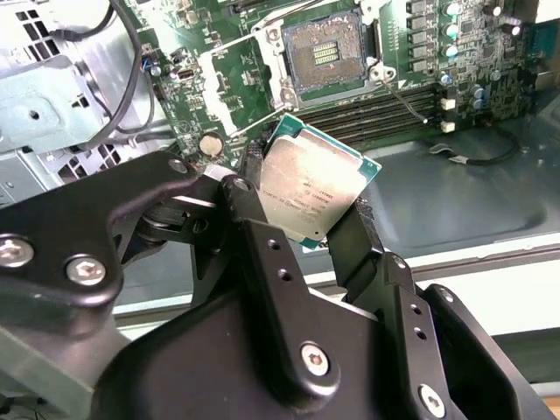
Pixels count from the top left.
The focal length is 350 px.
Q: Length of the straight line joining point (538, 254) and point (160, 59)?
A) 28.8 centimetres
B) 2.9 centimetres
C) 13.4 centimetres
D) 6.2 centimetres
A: A)
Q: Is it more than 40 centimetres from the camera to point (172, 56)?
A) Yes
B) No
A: B)
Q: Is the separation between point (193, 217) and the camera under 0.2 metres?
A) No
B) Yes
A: B)
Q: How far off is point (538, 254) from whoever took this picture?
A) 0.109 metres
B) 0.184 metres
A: B)
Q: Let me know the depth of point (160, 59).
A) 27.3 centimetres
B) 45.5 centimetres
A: A)
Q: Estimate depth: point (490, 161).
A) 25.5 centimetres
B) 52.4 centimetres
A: A)
